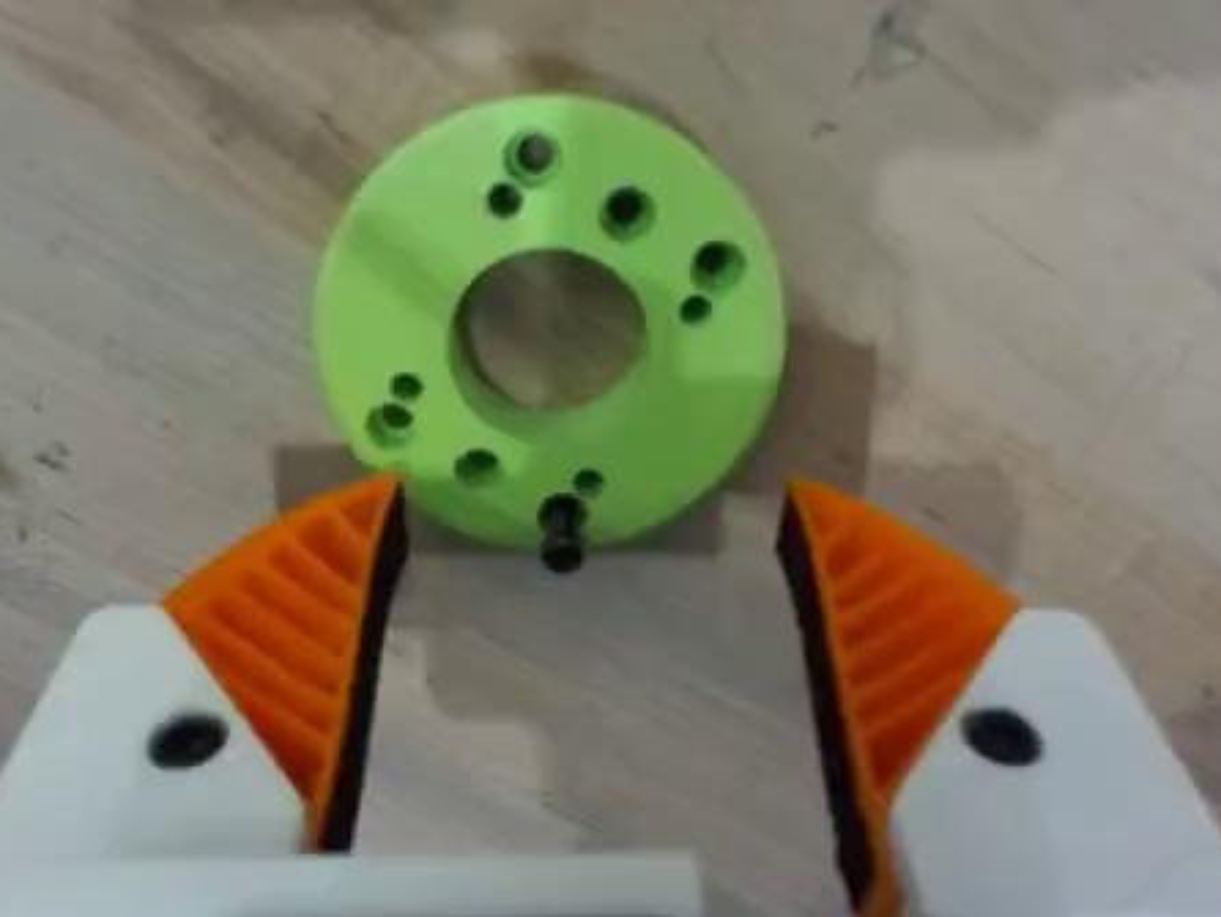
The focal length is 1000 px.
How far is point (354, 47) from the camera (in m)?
0.184
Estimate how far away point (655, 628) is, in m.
0.232
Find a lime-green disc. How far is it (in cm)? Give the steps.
Location: (548, 173)
Edges: (316, 321), (784, 321)
Size in the image = 784 - 316 = 468 px
Actual size: about 8.6 cm
Distance from the camera = focal length * actual size / size in the image = 1000 * 8.6 / 468 = 18.4 cm
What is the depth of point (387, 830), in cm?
25.7
